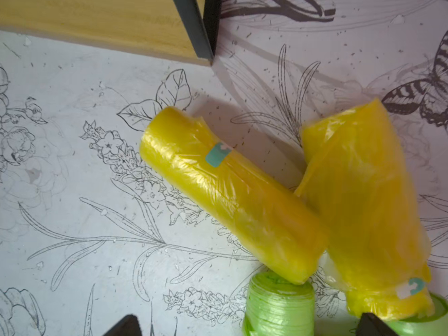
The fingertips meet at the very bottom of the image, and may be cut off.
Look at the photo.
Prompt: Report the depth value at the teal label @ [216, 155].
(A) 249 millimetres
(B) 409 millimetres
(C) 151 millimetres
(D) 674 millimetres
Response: C

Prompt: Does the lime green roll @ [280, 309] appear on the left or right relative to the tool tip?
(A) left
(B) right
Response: B

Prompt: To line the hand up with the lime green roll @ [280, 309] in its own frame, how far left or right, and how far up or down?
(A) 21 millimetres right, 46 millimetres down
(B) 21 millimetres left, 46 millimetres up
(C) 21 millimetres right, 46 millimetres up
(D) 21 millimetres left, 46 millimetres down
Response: A

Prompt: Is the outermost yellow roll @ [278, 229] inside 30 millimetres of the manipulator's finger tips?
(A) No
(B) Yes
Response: A

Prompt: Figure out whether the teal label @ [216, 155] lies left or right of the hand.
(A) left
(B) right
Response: A

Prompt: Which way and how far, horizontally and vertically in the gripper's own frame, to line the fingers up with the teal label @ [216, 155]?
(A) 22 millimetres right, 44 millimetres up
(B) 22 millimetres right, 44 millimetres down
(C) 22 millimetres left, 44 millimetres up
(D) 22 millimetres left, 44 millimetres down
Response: C

